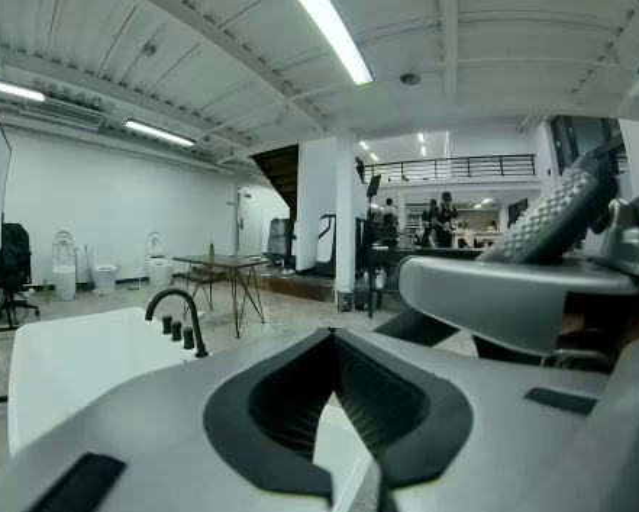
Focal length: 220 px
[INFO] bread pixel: Bread not found
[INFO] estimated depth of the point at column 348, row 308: 3.10 meters
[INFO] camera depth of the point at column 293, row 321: 2.75 meters
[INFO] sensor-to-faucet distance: 0.91 meters
